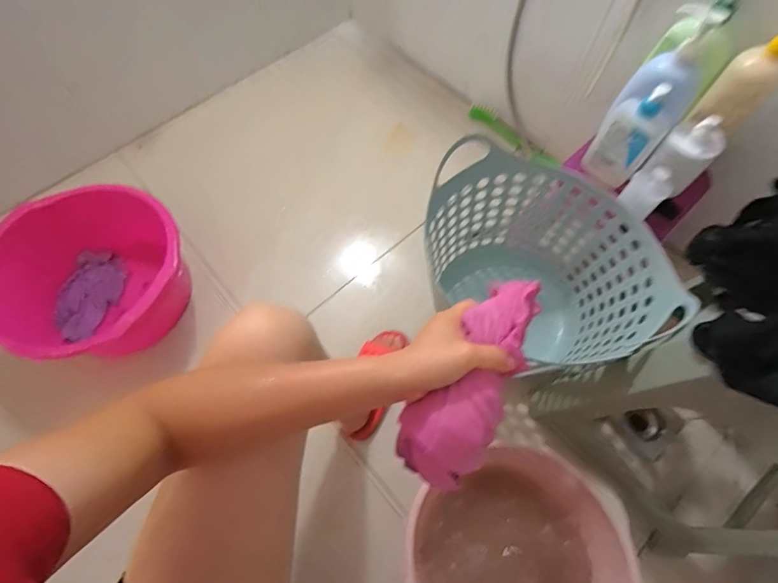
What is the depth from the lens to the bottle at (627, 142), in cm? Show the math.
Edges: (669, 83), (591, 177)
Actual size across the line of sight ≈ 21.3 cm
Size in the image = sqrt((669 - 591)^2 + (177 - 83)^2) = 122 px
Focal length ≈ 400 px
Depth = focal length * actual size / size in the image = 400 * 21.3 / 122 = 69.8 cm
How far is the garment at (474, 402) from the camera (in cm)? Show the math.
Edges: (522, 279), (426, 482)
Actual size across the line of sight ≈ 22.7 cm
Size in the image = sqrt((522 - 426)^2 + (482 - 279)^2) = 225 px
Depth = focal length * actual size / size in the image = 400 * 22.7 / 225 = 40.4 cm
